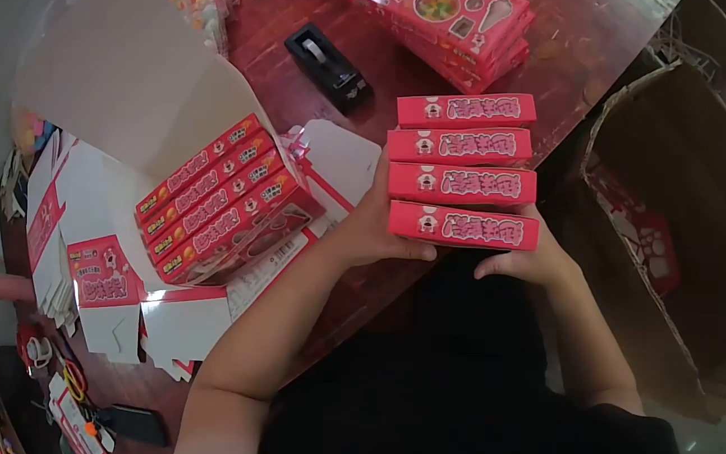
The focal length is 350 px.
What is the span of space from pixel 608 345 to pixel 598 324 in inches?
1.28

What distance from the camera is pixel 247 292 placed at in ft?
1.564

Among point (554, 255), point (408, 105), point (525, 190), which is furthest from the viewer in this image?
point (554, 255)

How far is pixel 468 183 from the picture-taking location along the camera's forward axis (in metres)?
0.264

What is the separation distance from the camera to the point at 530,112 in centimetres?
26.1

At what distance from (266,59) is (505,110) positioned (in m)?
0.469

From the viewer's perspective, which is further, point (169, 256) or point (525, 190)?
point (169, 256)

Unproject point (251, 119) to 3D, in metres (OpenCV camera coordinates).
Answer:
(-0.134, -0.124, 0.380)

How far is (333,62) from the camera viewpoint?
1.535 ft

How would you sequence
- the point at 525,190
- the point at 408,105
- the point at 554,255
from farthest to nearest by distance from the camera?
the point at 554,255 > the point at 408,105 > the point at 525,190

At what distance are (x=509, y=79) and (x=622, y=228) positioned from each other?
757 millimetres

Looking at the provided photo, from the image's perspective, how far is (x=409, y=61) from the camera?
20.28 inches

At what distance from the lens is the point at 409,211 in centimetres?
26.7

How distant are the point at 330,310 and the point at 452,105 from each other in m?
0.325

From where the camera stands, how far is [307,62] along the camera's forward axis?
48.4cm

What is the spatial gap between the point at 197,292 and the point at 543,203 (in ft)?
1.969

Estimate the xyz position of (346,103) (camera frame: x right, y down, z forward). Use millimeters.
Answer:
(-28, -190, 509)

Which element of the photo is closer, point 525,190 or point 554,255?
point 525,190

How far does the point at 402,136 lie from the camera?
0.280 m

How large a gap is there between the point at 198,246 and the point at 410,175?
252 millimetres

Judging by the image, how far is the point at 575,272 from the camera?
356 millimetres

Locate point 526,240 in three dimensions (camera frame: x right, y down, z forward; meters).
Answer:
(0.129, 0.013, 0.253)
